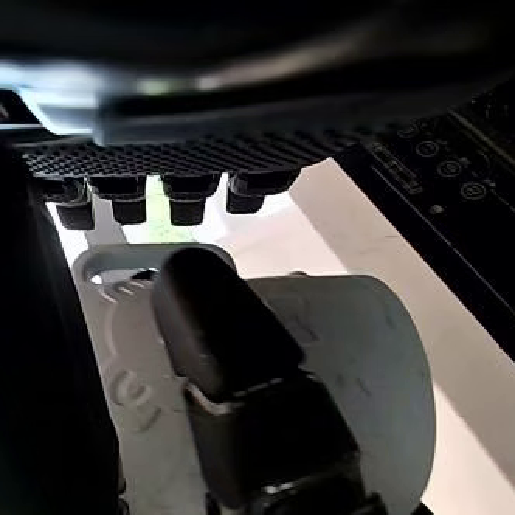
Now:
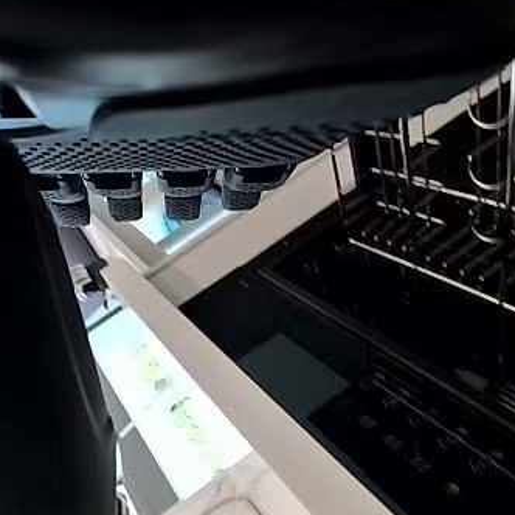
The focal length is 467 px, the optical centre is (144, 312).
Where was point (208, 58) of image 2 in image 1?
on the gripper
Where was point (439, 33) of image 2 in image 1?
on the gripper
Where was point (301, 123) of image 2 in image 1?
on the gripper
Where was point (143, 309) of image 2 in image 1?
hidden
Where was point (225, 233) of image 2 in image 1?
out of view
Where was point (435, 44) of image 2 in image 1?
on the gripper
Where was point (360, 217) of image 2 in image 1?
out of view
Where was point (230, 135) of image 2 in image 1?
on the gripper
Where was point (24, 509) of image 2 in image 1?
on the gripper
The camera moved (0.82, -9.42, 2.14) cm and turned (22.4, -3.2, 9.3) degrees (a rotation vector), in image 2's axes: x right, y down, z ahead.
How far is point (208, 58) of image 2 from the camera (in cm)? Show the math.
Same point in image 1: it moves with the camera, so can't triangulate
Depth: about 4.5 cm
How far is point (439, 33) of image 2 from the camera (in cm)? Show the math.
Same point in image 1: it moves with the camera, so can't triangulate
Depth: about 4.4 cm
